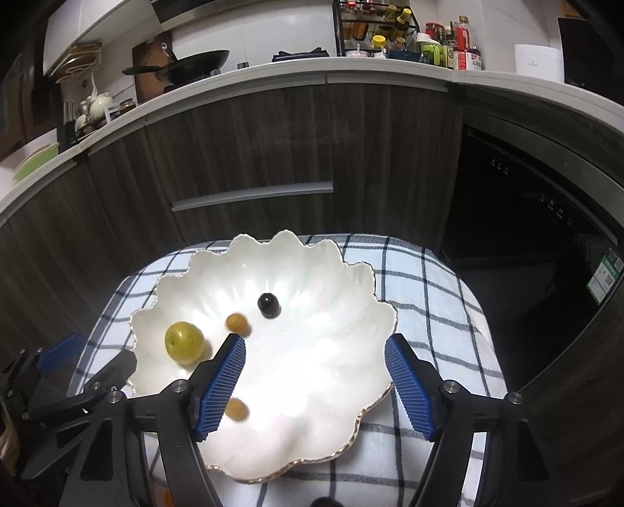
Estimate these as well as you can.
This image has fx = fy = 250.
<question>Roughly how far is point [359, 276] from point [357, 125] in the actual scene? Report lengths in mm. Roughly is fine.</question>
<answer>about 550 mm</answer>
<question>The dark berry at pixel [268, 304] or the green-yellow fruit at pixel [185, 341], farther from camera?</question>
<answer>the dark berry</answer>
<question>Say which is more distant from the camera: point [359, 276] or point [239, 94].</question>
<answer>point [239, 94]</answer>
<question>closer one? point [272, 251] / the white scalloped bowl at pixel [359, 282]</question>
<answer>the white scalloped bowl at pixel [359, 282]</answer>
